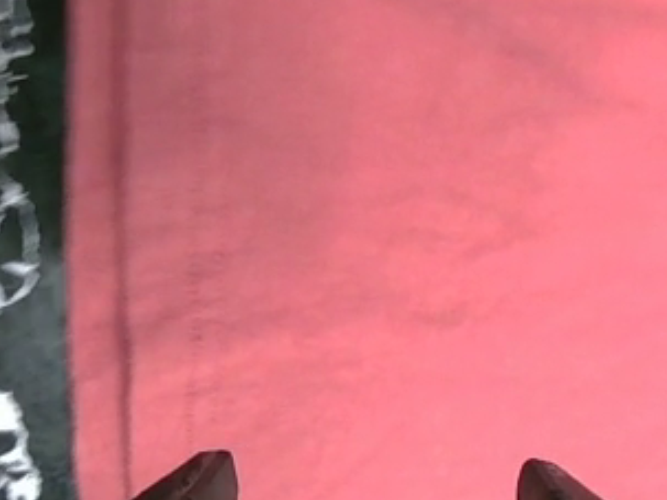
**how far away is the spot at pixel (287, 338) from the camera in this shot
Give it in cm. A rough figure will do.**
21cm

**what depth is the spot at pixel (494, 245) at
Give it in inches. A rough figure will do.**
9in

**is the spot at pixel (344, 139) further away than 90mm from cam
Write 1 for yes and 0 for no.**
1

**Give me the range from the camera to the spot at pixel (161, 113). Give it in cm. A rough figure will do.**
18cm

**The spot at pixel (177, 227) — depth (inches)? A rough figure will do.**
8in

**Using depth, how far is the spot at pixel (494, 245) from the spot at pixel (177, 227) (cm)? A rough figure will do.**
8cm

